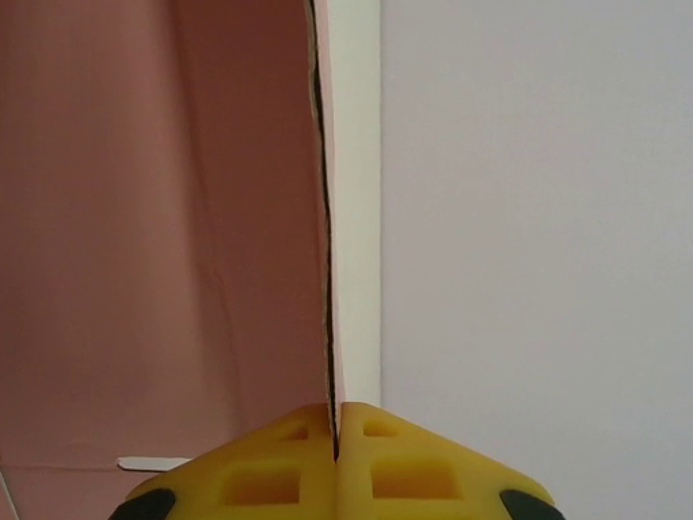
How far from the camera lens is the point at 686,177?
17.47 inches

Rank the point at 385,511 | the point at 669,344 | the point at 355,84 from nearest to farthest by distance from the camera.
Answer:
the point at 385,511 → the point at 355,84 → the point at 669,344

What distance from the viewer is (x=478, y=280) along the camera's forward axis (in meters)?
0.51

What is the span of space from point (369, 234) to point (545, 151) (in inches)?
6.78

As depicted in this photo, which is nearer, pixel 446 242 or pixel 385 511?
pixel 385 511

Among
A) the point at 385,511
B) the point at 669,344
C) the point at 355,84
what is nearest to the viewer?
the point at 385,511

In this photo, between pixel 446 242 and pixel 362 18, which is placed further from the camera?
pixel 446 242

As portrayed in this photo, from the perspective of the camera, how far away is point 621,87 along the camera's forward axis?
436mm

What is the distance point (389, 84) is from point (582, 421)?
1.218ft

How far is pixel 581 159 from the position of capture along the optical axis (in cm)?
46.0

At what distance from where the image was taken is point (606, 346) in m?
0.50

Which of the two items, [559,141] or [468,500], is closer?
[468,500]

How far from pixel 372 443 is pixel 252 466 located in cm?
1.7

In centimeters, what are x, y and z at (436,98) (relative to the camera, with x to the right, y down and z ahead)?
(8.2, -14.7, 47.8)

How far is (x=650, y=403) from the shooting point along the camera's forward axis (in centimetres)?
50.4

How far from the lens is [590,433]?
0.52m

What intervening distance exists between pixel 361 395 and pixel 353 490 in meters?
0.45

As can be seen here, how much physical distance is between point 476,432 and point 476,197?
0.24 meters

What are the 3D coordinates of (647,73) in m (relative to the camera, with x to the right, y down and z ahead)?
(0.246, -0.152, 0.429)

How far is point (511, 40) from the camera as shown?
1.466 ft

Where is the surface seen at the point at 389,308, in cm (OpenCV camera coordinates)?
(4.4, 5.0, 54.8)

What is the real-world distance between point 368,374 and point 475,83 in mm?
288

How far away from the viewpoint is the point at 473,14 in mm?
448
